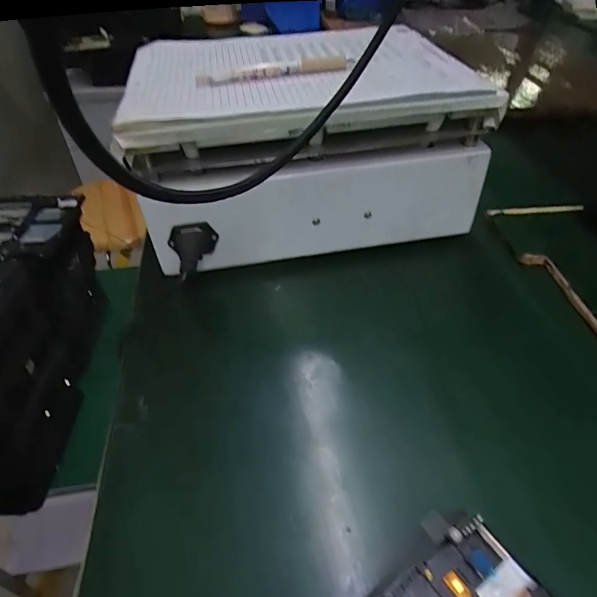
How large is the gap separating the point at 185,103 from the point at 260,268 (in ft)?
0.52

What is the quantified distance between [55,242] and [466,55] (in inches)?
41.57

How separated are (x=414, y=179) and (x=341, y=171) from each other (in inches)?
2.65

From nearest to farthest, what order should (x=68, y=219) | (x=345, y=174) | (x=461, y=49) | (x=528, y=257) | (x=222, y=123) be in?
(x=222, y=123), (x=345, y=174), (x=528, y=257), (x=68, y=219), (x=461, y=49)

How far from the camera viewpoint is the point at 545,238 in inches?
16.96

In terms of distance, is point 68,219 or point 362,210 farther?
point 68,219

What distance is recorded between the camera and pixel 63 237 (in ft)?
1.88

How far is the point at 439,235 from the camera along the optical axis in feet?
1.37

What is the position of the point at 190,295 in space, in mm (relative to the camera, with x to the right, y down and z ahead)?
(-100, -3, 395)

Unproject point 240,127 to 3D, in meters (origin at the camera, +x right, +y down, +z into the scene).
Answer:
(-0.043, -0.128, 0.319)

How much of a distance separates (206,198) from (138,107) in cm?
27.7

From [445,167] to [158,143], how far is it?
0.780 feet

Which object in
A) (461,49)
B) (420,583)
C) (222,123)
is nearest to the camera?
(420,583)

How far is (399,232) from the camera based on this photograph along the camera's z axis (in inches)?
16.10

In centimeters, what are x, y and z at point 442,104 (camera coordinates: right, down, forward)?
(10.9, -14.6, 32.2)

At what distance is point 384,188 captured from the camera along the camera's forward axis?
14.55 inches

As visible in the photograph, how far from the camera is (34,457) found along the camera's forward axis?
0.44m

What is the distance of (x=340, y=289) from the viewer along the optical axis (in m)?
0.42

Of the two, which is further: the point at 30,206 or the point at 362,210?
the point at 30,206

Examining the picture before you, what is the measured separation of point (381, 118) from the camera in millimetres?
324

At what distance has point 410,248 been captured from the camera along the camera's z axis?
422mm

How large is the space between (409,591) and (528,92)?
1.67 meters

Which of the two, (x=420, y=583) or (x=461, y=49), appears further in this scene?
(x=461, y=49)
